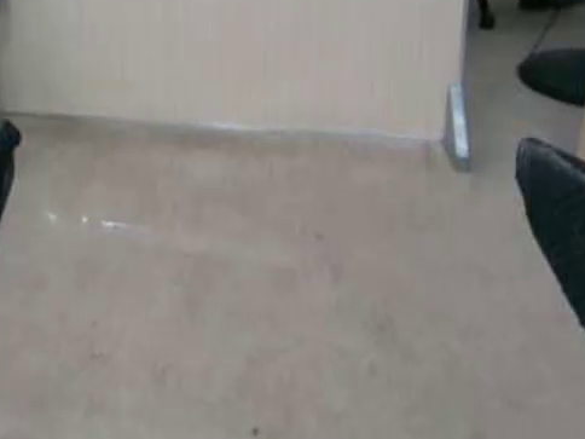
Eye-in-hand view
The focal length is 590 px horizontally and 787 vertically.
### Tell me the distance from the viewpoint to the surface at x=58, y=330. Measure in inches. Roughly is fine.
About 33 in from the camera.

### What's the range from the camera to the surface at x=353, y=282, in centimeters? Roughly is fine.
The surface at x=353, y=282 sits about 97 cm away.

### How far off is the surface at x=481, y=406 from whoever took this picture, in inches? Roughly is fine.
The depth is 30 in.

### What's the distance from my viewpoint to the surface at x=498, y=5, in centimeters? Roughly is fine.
The depth is 269 cm.

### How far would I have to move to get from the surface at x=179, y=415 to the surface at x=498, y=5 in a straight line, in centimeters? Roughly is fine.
I'd say 240 cm.

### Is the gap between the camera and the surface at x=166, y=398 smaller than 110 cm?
Yes

